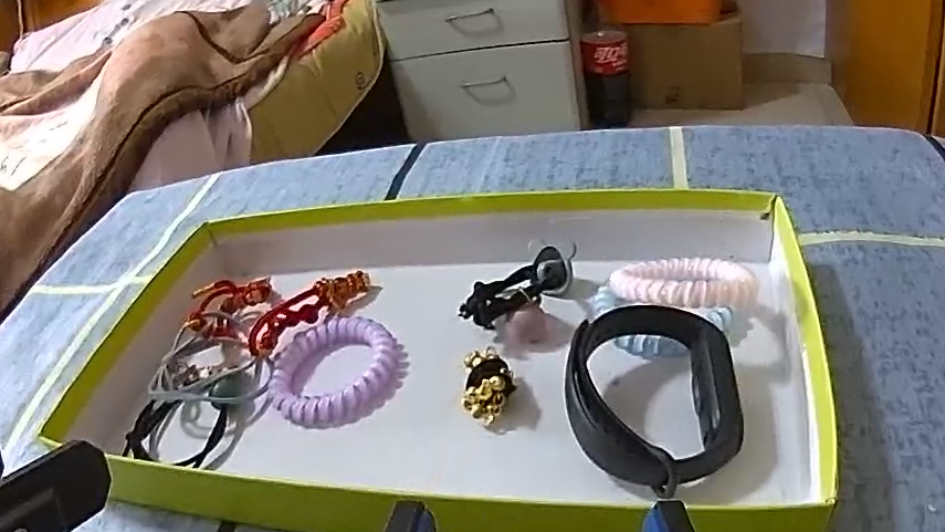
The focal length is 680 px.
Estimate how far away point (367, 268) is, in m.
0.312
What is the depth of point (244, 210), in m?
0.381
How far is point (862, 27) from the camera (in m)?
1.136
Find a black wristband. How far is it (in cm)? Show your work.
Pixel: (608, 439)
Edges: (568, 414), (737, 387)
Size in pixels = √((737 - 568)² + (414 - 387)²) = 171 px
True size ≈ 5.2 cm
Distance from the camera = focal length × true size / size in pixels = 680 × 5.2 / 171 = 20.7 cm
